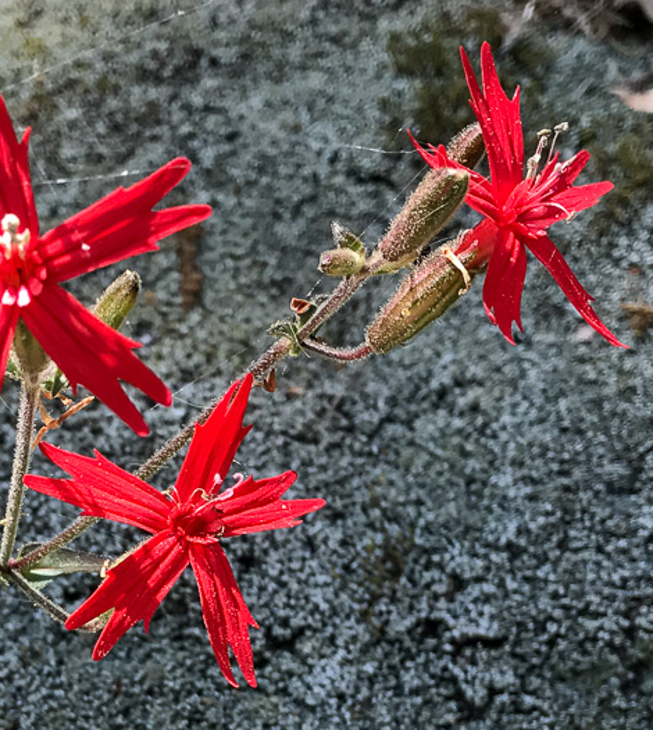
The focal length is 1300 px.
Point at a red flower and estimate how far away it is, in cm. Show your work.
Pixel: (178, 531)
Edges: (100, 657), (248, 376)
Size in pixels = √((248 − 100)² + (657 − 376)²) = 318 px
Actual size ≈ 3.7 cm
Depth = focal length × actual size / size in pixels = 1300 × 3.7 / 318 = 15.1 cm
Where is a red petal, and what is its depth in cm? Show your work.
Pixel: (118, 225)
Edges: (46, 263), (189, 168)
Size in pixels = √((189 − 46)² + (263 − 168)²) = 172 px
Actual size ≈ 1.8 cm
Depth = focal length × actual size / size in pixels = 1300 × 1.8 / 172 = 13.6 cm
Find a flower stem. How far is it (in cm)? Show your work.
Pixel: (189, 428)
Edges: (11, 568), (381, 262)
Size in pixels = √((381 − 11)² + (568 − 262)²) = 480 px
Actual size ≈ 5.8 cm
Depth = focal length × actual size / size in pixels = 1300 × 5.8 / 480 = 15.7 cm
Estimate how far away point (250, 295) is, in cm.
22.7
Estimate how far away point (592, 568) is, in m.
0.222
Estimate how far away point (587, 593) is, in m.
0.221
